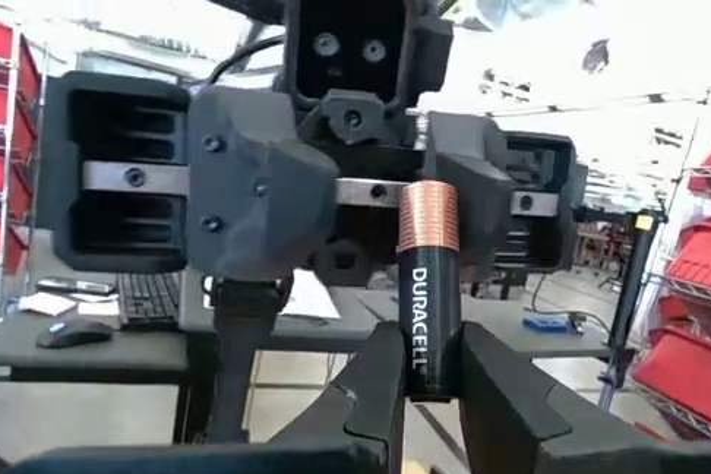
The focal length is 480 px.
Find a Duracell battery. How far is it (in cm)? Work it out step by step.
Position in the image: (429, 283)
Edge pixels: (426, 180), (431, 400)
Size in pixels = √((431 - 426)² + (400 - 180)²) = 220 px
Physical size ≈ 4.8 cm
Depth = focal length × physical size / size in pixels = 480 × 4.8 / 220 = 10.5 cm
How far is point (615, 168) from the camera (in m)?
3.634
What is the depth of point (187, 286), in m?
1.120
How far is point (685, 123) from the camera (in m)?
3.113
